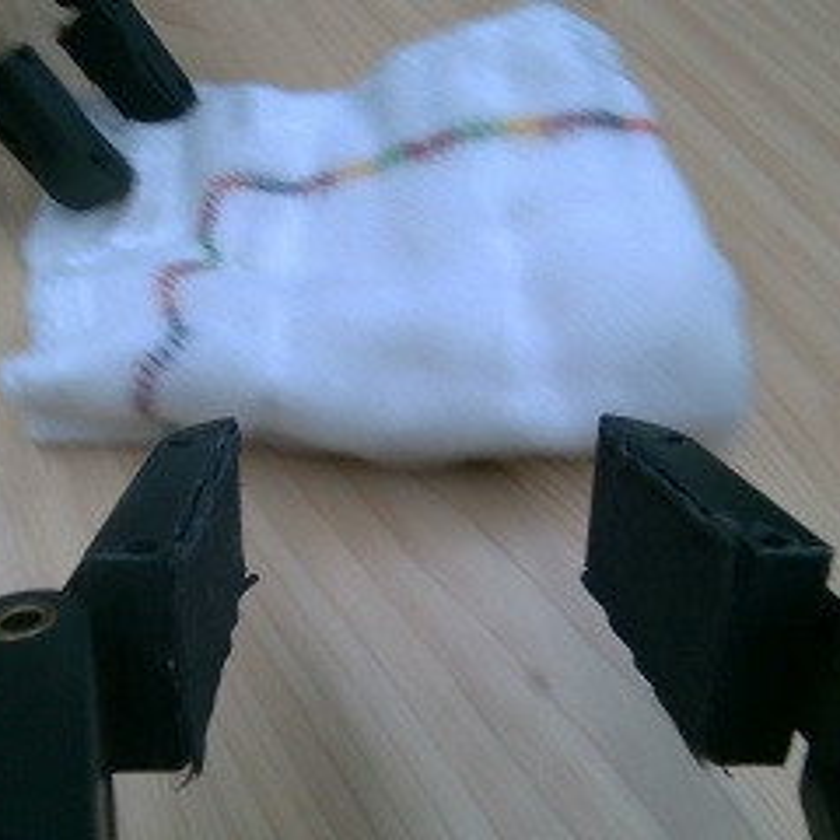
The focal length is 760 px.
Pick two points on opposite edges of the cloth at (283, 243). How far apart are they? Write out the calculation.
Physical size ≈ 16.1 cm
Opposite edges: (26, 257), (700, 221)
Apparent size = √((700 − 26)² + (257 − 221)²) = 675 px
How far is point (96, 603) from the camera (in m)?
0.069
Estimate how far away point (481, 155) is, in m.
0.169
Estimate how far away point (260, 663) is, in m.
0.151
